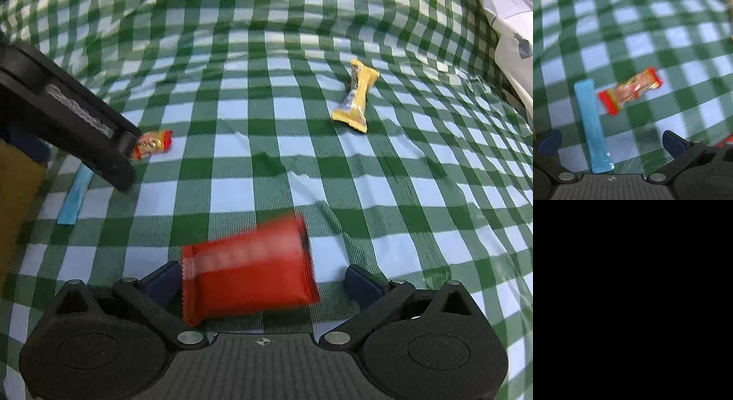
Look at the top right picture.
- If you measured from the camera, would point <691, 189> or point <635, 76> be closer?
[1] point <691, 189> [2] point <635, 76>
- [1] point <691, 189>
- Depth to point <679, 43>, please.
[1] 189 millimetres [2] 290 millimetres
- [1] 189 millimetres
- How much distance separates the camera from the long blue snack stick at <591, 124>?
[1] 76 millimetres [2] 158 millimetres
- [2] 158 millimetres
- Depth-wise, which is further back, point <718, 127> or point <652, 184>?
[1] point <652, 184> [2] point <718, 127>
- [2] point <718, 127>
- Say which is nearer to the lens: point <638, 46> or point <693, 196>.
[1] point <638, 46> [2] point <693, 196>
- [2] point <693, 196>
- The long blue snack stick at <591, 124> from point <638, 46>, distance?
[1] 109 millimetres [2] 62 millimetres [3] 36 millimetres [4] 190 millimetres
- [1] 109 millimetres
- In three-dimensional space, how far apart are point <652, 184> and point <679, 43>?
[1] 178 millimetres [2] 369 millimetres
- [1] 178 millimetres
